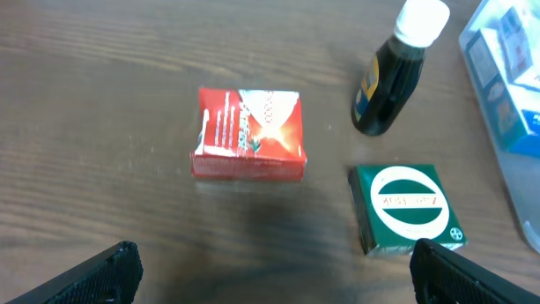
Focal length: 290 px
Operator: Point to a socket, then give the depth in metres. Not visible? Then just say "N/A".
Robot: N/A
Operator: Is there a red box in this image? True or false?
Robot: True
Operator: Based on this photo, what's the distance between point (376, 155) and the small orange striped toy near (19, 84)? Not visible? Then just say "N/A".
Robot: N/A
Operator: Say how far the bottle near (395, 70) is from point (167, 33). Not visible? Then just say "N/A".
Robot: About 0.256m
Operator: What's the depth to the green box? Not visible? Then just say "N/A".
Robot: About 0.199m
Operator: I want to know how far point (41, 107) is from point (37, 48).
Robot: About 0.090m
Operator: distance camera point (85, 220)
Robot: About 0.200m
